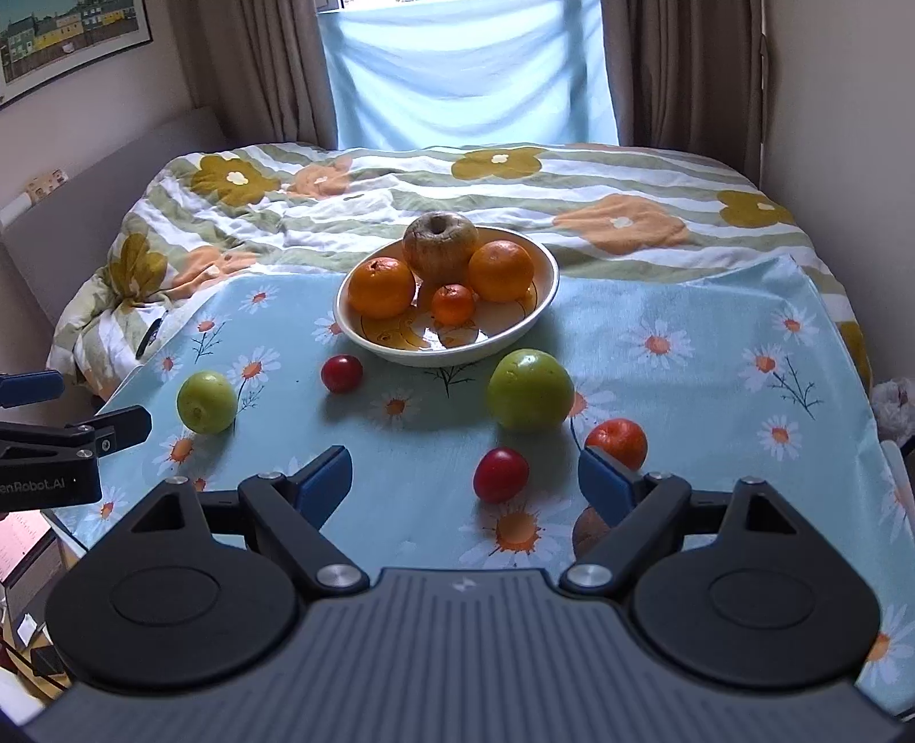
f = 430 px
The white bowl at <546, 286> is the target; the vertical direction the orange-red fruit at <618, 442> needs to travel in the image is up.
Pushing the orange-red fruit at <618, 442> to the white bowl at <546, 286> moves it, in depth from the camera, farther
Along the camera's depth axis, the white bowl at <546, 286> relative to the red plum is farther.
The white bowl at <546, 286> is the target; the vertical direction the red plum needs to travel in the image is up.
